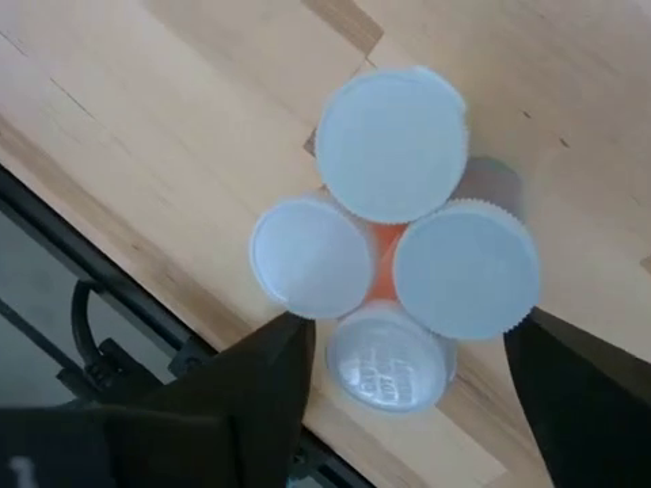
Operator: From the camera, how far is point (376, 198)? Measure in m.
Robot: 0.083 m
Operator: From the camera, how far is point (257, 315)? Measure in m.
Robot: 0.195 m
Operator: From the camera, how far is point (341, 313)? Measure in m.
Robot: 0.092 m
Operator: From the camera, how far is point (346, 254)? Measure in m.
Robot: 0.088 m
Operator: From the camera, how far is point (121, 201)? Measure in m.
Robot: 0.200 m
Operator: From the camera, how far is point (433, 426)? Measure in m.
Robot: 0.181 m
